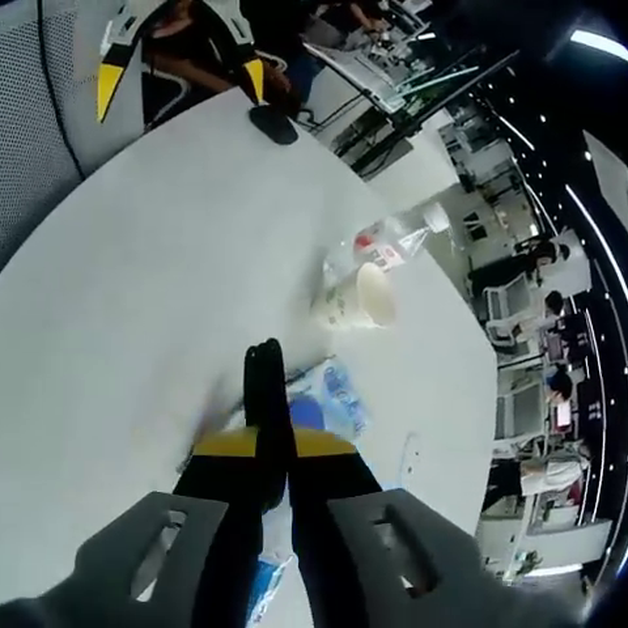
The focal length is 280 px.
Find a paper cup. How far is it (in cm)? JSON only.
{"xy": [360, 301], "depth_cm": 27.3}
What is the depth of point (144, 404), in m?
0.208
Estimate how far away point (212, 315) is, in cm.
26.9
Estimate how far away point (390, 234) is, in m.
0.284
